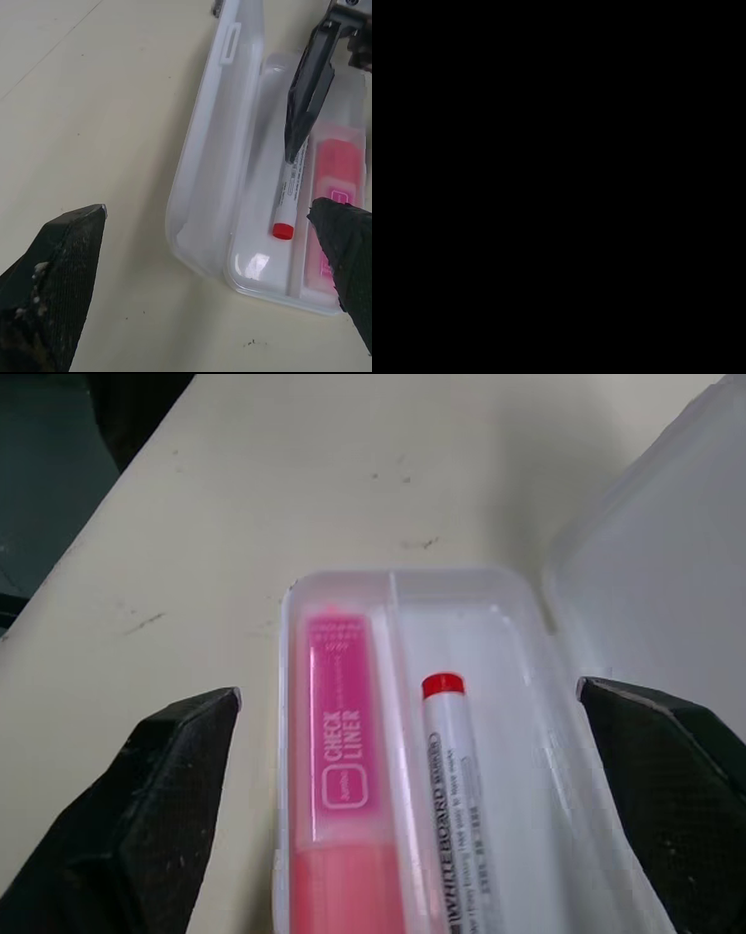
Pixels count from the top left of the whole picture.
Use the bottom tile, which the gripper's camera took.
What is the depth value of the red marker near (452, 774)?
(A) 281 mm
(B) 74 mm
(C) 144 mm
C
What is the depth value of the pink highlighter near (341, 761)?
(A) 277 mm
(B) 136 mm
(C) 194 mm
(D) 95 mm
B
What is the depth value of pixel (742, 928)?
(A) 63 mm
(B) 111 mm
A
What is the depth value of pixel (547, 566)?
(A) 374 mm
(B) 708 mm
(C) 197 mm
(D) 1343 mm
C
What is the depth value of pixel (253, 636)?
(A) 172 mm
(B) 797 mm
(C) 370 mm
A
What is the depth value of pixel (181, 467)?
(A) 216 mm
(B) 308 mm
A
